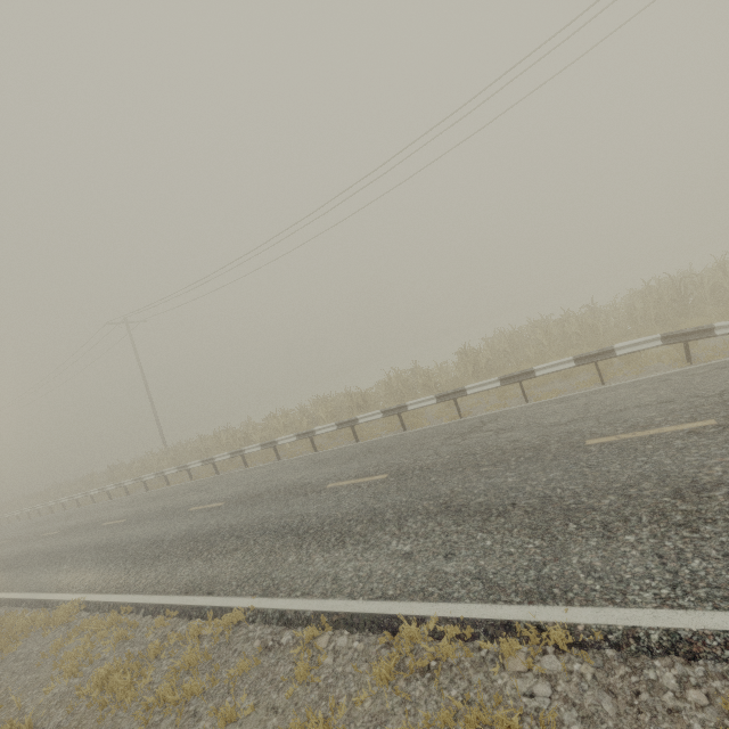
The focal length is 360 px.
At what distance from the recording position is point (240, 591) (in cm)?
604

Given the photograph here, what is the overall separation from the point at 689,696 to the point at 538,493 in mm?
2857

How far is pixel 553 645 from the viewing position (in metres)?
3.36

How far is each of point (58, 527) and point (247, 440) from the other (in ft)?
32.2

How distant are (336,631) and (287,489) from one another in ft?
19.5

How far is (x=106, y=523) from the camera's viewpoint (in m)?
14.7

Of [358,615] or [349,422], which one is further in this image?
[349,422]

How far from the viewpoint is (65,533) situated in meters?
15.8

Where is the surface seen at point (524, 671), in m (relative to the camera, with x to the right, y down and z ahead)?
(1.43, 2.75, 3.26)

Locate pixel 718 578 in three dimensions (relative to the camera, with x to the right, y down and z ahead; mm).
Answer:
(3159, 1908, 3256)

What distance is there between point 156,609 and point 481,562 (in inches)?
237

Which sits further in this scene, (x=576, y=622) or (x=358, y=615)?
(x=358, y=615)

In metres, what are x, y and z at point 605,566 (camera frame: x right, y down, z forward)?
(2.52, 2.11, 3.81)

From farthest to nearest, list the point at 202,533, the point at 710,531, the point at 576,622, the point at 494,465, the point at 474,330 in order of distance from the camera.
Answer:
1. the point at 474,330
2. the point at 202,533
3. the point at 494,465
4. the point at 710,531
5. the point at 576,622

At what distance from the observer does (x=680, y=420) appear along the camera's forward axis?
596 cm

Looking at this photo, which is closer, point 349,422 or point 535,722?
point 535,722

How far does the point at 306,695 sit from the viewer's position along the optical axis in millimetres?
3861

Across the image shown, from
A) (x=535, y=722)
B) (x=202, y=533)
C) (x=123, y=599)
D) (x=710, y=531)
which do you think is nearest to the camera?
(x=535, y=722)

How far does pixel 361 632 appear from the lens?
438 centimetres

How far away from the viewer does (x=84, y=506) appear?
22828 millimetres

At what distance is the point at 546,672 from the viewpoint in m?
3.17
